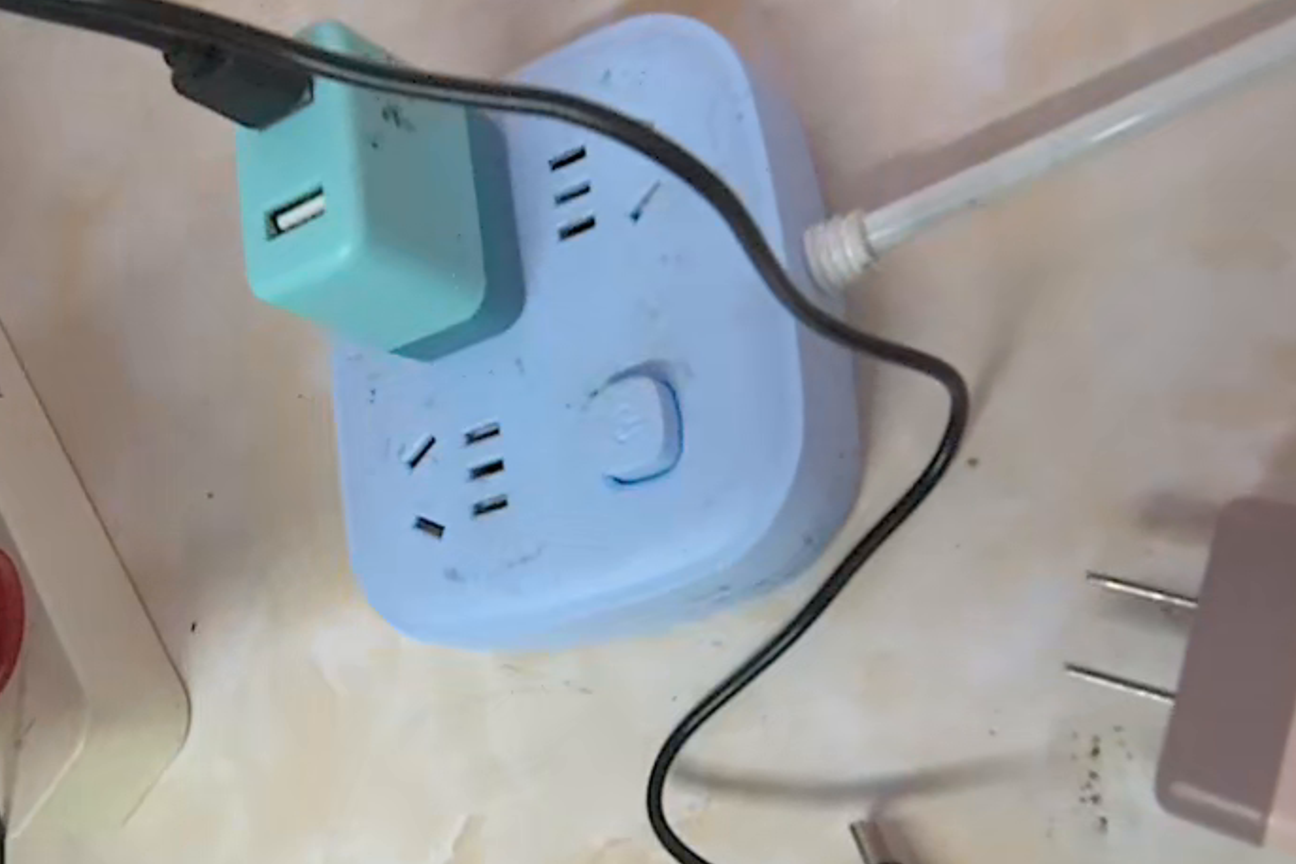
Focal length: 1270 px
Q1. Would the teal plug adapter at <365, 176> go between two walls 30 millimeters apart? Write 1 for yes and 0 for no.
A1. 0

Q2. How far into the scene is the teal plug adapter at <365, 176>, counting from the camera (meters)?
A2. 0.198 meters

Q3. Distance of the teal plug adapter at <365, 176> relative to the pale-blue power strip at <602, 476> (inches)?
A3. 2.3 inches

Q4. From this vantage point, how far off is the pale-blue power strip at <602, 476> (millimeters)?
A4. 216 millimeters

